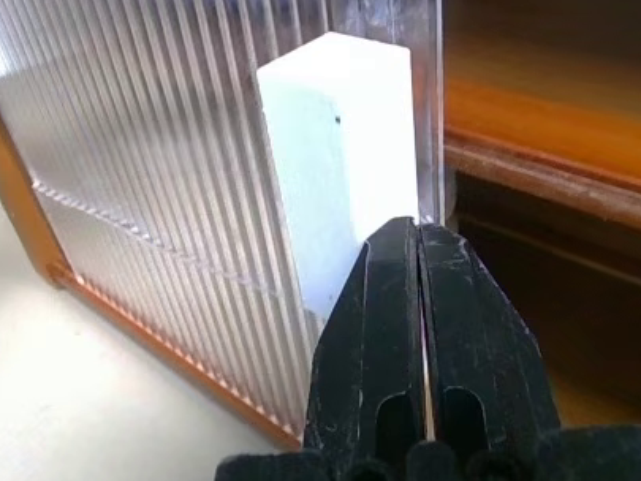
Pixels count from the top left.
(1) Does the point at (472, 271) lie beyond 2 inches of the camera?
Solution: yep
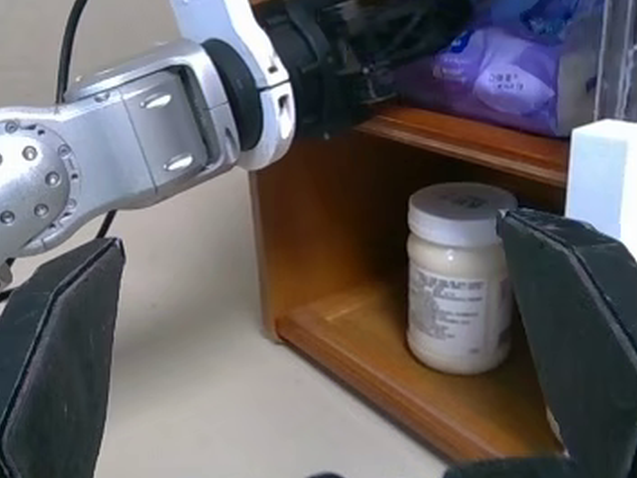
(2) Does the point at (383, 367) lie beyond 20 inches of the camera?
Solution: nope
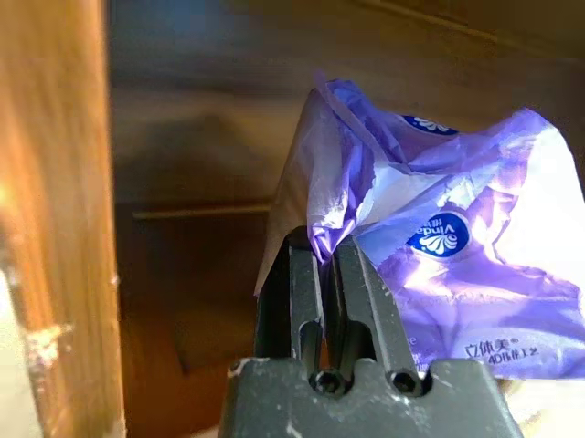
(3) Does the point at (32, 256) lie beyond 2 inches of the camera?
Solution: yep
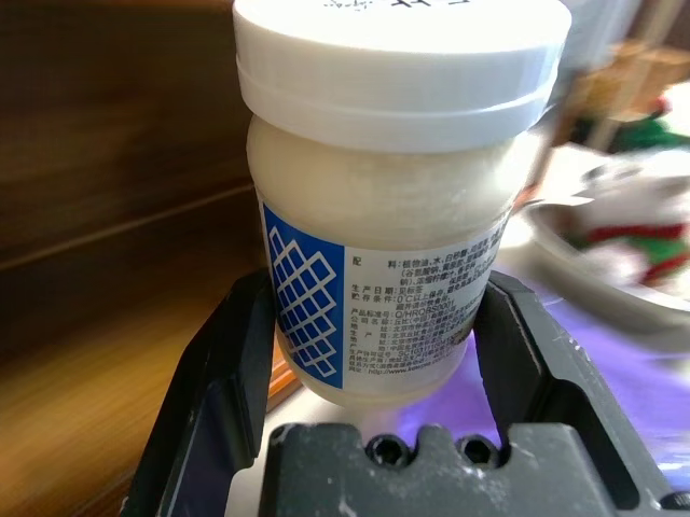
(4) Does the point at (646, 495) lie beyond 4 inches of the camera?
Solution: nope
